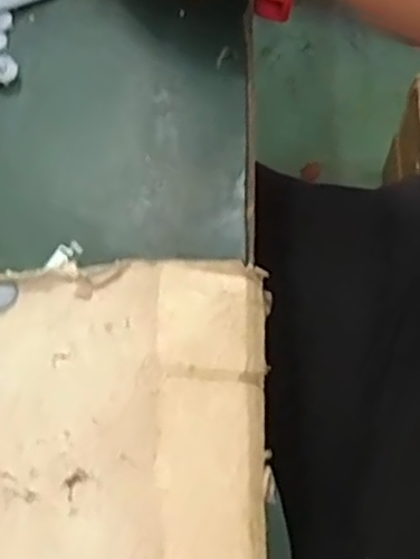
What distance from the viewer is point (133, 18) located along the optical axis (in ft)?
1.43

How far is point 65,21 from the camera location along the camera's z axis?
432mm

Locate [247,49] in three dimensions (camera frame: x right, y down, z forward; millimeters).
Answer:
(22, -138, 431)

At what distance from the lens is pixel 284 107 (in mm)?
1249

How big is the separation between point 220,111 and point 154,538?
0.760 ft

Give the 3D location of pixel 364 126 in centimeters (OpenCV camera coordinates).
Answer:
(26.1, -25.8, 122.3)

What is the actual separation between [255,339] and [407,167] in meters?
0.67

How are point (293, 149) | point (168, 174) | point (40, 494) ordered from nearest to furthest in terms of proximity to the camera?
point (40, 494)
point (168, 174)
point (293, 149)

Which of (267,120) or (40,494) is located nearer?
(40,494)

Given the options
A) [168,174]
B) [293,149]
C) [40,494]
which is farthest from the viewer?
[293,149]

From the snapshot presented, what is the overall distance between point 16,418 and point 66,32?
0.748 ft

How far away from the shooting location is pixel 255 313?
1.243 ft

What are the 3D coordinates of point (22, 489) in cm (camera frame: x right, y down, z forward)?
(-9.0, 10.0, 35.0)

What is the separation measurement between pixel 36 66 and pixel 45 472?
233mm

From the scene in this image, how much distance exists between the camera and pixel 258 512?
349 mm

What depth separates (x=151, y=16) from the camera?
438mm

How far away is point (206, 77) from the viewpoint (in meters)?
0.42

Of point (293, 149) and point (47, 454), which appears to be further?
point (293, 149)

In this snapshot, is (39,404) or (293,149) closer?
(39,404)

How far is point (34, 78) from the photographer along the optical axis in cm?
42.6

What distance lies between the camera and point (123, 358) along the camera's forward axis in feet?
1.22

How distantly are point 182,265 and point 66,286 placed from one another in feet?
0.20
